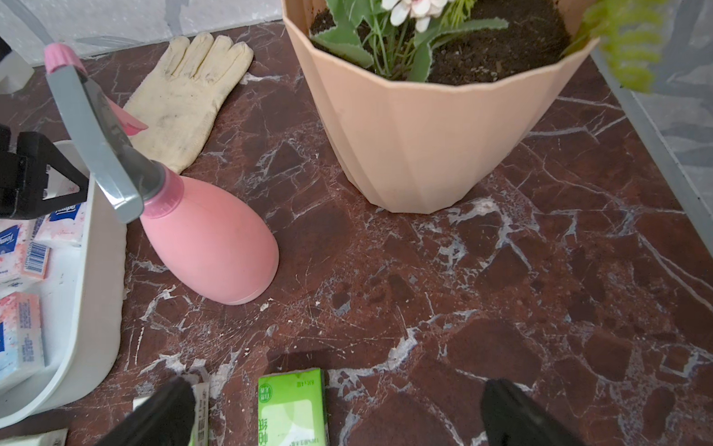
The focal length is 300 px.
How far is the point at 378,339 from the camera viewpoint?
0.916 ft

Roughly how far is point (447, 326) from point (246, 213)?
199 mm

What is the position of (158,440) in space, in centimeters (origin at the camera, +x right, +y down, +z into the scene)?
(-5.1, 5.2, 7.6)

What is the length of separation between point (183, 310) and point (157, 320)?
27 millimetres

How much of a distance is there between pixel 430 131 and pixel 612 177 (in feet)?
0.870

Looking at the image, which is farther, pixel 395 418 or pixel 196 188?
pixel 395 418

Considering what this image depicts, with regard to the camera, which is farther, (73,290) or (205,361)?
(73,290)

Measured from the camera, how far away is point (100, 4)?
1.389 feet

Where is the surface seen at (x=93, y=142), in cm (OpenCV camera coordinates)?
(-12.7, -3.6, 13.8)

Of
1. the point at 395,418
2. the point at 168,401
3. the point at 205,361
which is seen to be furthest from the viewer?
the point at 205,361

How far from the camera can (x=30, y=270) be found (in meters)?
0.295

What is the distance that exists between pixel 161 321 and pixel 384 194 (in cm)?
24.9

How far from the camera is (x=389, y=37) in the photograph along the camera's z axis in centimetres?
19.6

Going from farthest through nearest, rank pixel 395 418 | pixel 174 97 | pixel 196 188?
pixel 174 97, pixel 395 418, pixel 196 188

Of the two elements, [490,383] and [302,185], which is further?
[302,185]

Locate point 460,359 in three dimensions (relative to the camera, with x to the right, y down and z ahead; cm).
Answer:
(8.8, 10.9, 27.0)

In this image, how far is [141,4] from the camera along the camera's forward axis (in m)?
0.432

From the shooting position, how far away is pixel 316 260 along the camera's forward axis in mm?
309

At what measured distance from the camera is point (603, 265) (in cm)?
29.3

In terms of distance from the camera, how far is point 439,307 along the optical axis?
11.29 inches

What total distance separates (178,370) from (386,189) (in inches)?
9.70

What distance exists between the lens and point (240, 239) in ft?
0.773

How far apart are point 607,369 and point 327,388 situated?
0.230 meters
